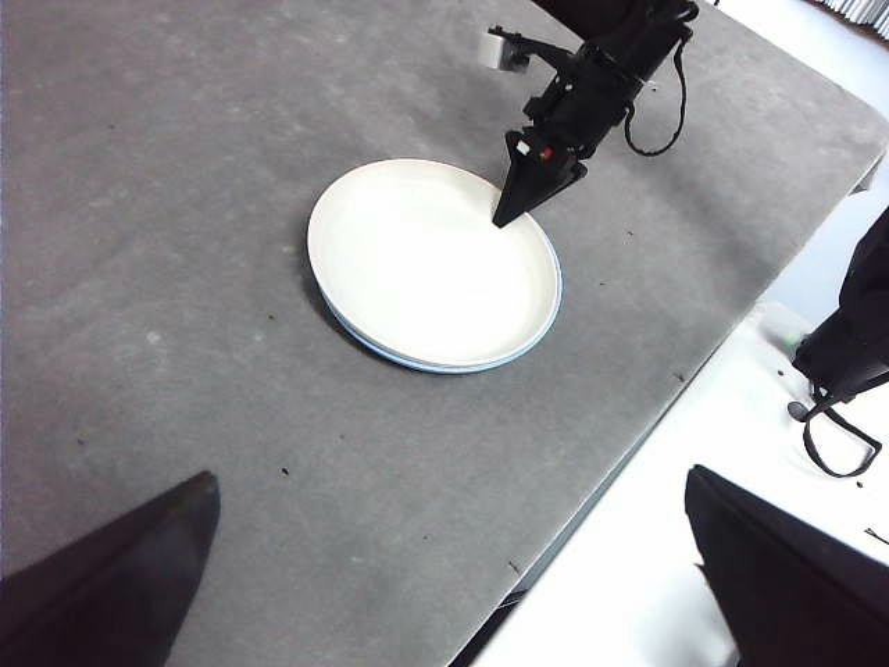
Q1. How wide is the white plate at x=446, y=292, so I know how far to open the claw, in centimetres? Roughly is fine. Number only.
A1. 21

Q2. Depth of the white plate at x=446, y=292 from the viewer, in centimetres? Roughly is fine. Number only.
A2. 51

